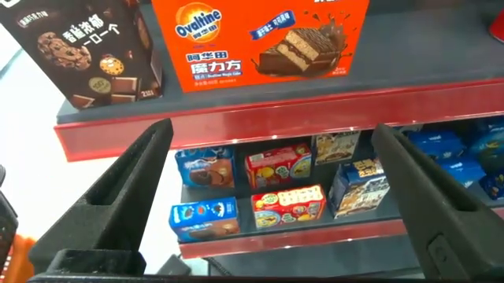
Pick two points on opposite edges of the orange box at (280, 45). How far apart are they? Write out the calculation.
Physical size ≈ 17.0 cm
Opposite edges: (167, 45), (356, 45)
Apparent size = 356 − 167 = 189 px
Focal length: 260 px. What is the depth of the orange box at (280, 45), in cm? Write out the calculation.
Distance from the camera = focal length × physical size ÷ apparent size = 260 × 17.0 ÷ 189 = 23.4 cm
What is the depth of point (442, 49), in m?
0.282
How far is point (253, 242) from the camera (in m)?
0.576
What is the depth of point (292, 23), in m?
0.216
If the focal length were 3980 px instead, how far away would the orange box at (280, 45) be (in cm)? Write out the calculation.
Distance from the camera = focal length × physical size ÷ apparent size = 3980 × 17.0 ÷ 189 = 358.0 cm
